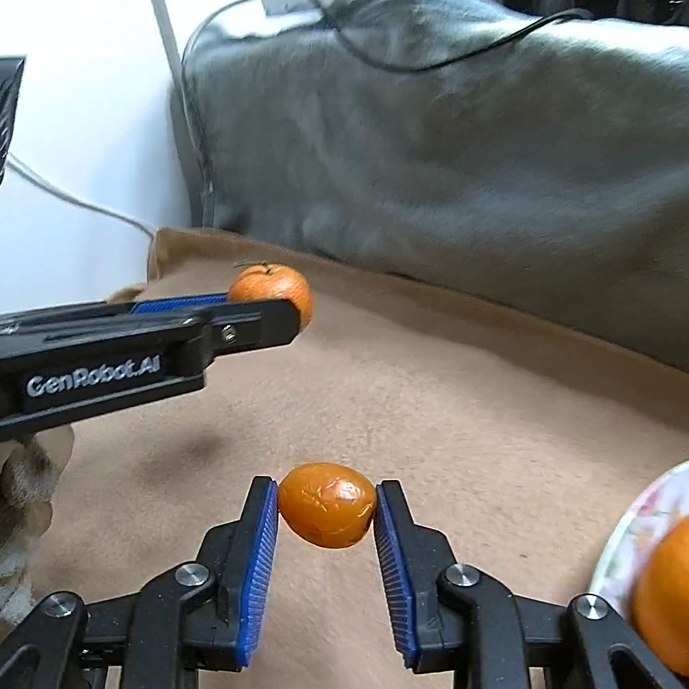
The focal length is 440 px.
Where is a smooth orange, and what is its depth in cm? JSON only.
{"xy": [327, 504], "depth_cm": 11.2}
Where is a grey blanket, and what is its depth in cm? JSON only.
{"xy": [615, 180], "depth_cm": 15.8}
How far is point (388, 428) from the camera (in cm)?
23.1
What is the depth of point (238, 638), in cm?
6.5
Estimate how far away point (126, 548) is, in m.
0.202
